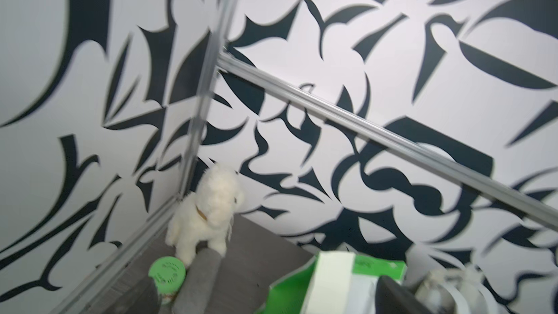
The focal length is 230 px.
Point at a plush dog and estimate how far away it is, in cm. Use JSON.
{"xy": [202, 219], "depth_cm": 46.6}
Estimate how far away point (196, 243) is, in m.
0.50
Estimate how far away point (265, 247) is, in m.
0.67
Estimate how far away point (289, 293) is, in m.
0.41
